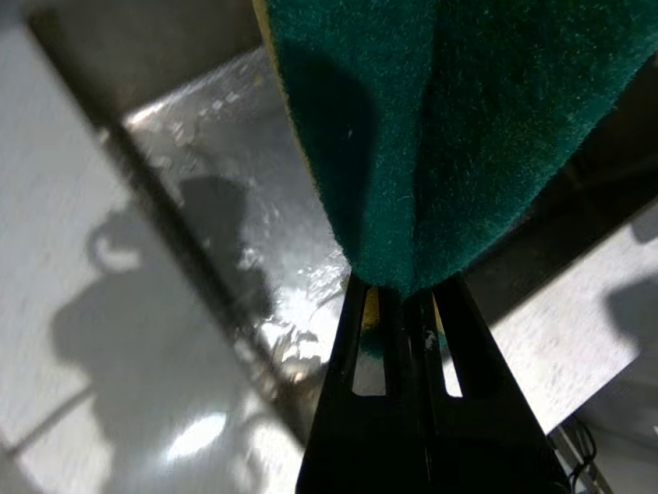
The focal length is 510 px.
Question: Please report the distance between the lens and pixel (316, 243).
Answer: That's 67.9 cm.

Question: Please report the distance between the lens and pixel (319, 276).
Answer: That's 66.7 cm.

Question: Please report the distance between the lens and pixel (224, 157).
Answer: That's 67.9 cm.

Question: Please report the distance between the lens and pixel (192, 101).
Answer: That's 67.9 cm.

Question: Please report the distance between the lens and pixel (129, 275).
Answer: That's 37.6 cm.

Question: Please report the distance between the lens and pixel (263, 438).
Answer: That's 36.7 cm.

